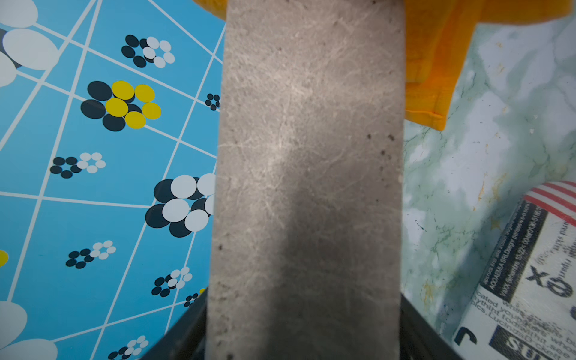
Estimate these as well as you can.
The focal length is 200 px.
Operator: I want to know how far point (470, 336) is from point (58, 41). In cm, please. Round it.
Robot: about 66 centimeters
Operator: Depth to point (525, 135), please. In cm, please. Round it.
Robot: about 19 centimeters
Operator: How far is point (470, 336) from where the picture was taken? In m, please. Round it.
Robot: about 0.16 meters
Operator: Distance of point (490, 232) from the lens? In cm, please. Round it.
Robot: about 19 centimeters
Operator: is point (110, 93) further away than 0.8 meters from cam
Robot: no
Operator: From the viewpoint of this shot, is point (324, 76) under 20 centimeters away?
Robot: yes
